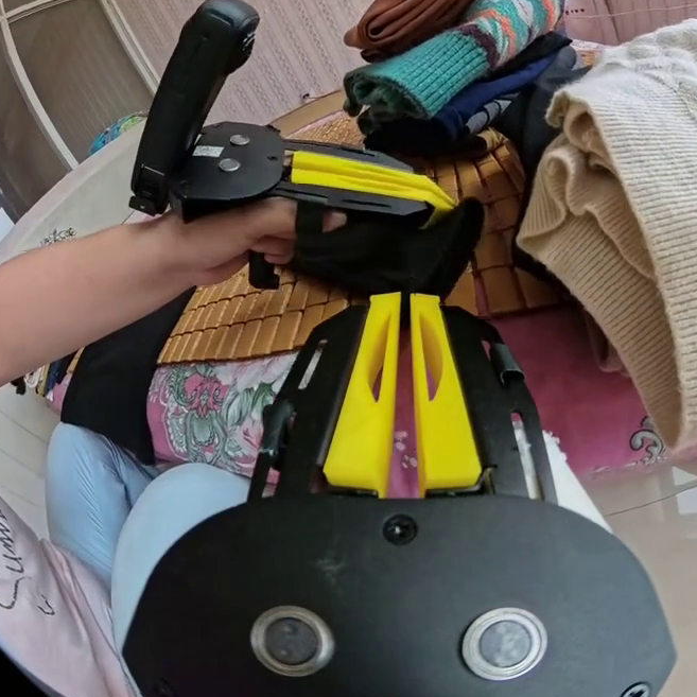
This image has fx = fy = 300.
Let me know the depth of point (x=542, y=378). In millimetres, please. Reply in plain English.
From the lens, point (x=542, y=378) is about 159 millimetres away.
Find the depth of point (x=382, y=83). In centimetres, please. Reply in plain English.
The depth of point (x=382, y=83) is 25.2 centimetres.
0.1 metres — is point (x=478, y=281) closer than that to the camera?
nope
